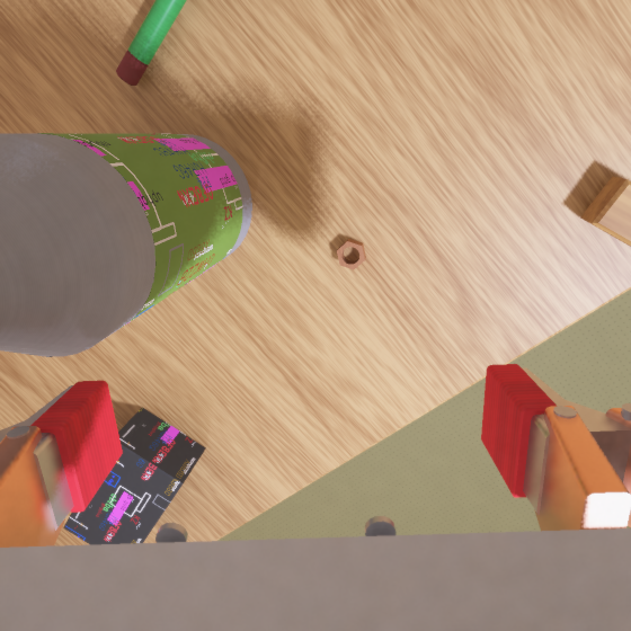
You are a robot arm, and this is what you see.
> Is the distance from the camera to the nut at (x=347, y=261) smaller than the distance from the camera to the point at (x=445, y=403)? Answer in JSON.
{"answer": true}
> Tell me how far it is between the box at (x=138, y=482) and the point at (x=445, y=403). Give it in mm. A rough figure will do. Answer in JSON.
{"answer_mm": 1057}
> Give the range difference of the box at (x=138, y=482) relative to the bottle at (x=107, y=230). Give it in mm. A rough figure will do. Answer in JSON.
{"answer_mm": 147}
> Where along the depth axis is the point at (x=168, y=179), counting from the camera, in mm? A rough figure will do. Answer in JSON.
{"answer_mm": 163}
